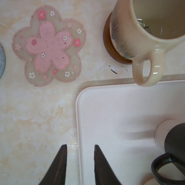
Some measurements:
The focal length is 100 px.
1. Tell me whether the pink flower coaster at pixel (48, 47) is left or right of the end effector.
left
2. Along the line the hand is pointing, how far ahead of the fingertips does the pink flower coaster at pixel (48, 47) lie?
17.0 cm
